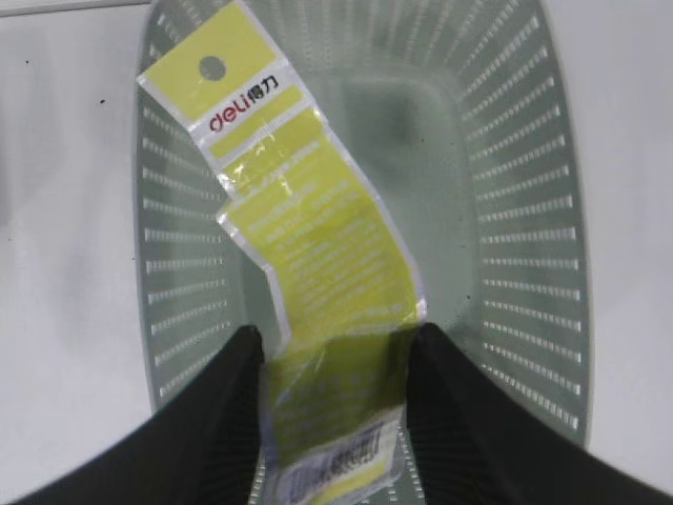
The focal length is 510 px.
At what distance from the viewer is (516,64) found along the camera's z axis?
0.683ft

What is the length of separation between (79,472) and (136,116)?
5.69 inches

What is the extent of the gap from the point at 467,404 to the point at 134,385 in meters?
0.230

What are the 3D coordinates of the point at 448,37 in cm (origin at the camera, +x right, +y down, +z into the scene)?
(5.1, -8.9, 23.7)

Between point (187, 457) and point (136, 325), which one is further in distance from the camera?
point (136, 325)

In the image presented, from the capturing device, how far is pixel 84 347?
26.9cm

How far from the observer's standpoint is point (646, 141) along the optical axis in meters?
0.274

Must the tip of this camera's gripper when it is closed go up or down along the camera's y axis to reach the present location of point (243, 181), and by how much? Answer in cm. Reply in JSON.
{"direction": "up", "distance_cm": 3.7}

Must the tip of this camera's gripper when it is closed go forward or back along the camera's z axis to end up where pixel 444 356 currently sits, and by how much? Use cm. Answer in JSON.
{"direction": "back", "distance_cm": 2.2}

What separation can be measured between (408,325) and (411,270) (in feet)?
0.041

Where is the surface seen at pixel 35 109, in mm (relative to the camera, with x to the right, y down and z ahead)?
(-160, -65, 274)

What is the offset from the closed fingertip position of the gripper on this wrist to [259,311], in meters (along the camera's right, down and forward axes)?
(-0.040, 0.016, 0.147)

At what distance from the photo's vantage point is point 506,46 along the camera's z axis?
21.0 cm

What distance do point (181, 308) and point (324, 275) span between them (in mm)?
113

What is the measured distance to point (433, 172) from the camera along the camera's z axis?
273 mm

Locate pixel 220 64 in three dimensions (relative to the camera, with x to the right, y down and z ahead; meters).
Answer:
(-0.026, -0.037, 0.115)

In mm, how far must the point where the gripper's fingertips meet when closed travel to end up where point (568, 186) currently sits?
116

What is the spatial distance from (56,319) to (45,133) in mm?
98

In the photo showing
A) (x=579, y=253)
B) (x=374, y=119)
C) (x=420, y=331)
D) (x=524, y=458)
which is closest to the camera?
(x=524, y=458)

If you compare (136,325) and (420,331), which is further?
(136,325)

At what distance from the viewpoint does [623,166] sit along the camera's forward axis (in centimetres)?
27.3

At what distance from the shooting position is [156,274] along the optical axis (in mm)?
192

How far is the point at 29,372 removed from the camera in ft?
0.878

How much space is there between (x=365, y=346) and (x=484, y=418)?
0.037 m

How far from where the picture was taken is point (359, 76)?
0.273 metres

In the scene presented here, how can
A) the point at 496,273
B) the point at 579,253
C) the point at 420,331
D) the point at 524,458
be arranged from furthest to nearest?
the point at 496,273, the point at 579,253, the point at 420,331, the point at 524,458

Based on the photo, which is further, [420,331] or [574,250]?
[574,250]
